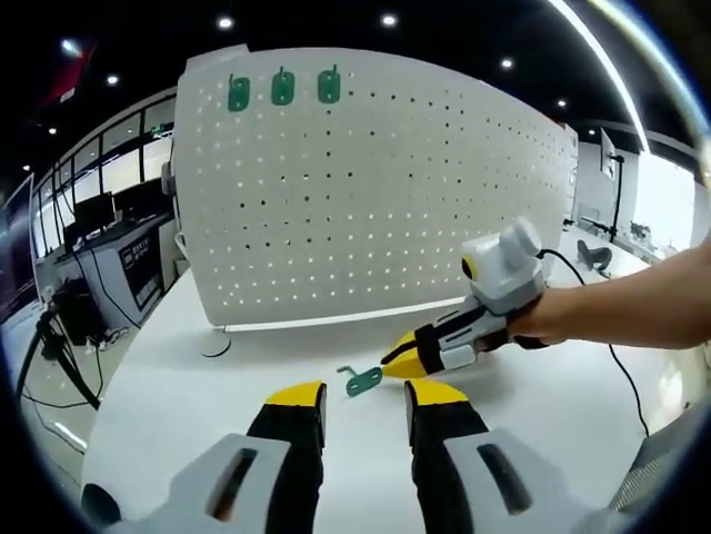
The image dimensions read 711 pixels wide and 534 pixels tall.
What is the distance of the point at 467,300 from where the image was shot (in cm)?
24.1

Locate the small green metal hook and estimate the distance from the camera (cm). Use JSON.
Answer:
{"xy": [361, 381], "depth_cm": 22.3}

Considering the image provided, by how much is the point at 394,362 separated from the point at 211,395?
211 mm

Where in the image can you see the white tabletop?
(167, 378)

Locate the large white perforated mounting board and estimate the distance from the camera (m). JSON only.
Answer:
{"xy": [378, 189], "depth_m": 0.272}

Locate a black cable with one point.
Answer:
(629,378)

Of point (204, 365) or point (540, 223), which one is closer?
point (204, 365)

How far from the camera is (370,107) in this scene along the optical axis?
22.5 centimetres

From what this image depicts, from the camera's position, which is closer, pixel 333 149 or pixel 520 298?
pixel 520 298

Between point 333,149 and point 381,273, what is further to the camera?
point 381,273

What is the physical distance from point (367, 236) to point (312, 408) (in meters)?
0.240

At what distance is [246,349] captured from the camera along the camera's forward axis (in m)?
0.275

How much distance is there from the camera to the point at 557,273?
495 millimetres

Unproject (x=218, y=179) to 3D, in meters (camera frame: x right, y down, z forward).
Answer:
(-0.165, -0.106, 0.219)

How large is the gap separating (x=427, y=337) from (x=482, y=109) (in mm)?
324

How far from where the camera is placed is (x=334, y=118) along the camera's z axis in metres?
0.223

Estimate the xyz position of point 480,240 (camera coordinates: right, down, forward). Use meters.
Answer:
(0.109, -0.029, 0.194)

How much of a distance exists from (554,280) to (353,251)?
534 mm

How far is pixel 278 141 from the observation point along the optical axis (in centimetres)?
22.0

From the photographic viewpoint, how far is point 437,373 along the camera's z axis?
24.7 cm

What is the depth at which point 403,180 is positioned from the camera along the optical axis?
27.5 cm
